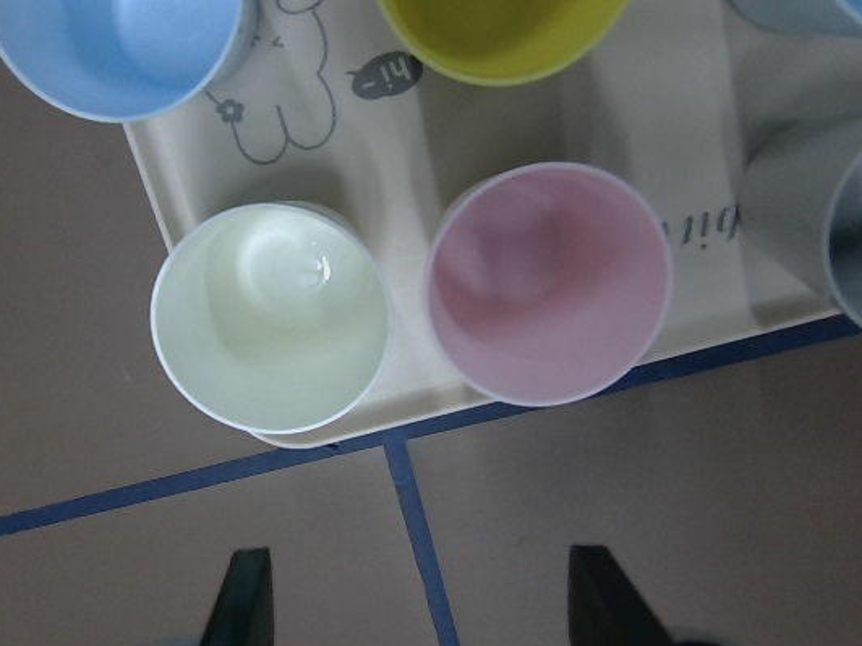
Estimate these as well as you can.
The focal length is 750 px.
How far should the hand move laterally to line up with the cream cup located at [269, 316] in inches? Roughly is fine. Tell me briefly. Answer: 2 inches left, approximately.
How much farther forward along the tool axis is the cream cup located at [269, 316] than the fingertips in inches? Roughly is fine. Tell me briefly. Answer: It's 7 inches.
